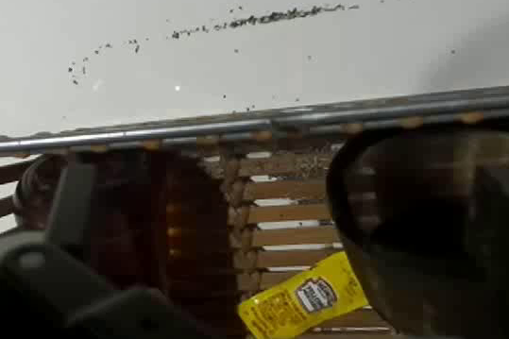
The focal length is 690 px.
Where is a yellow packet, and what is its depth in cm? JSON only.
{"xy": [321, 293], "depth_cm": 36.7}
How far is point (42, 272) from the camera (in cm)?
11.2
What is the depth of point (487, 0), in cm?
27.6
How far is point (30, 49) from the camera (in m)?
0.329
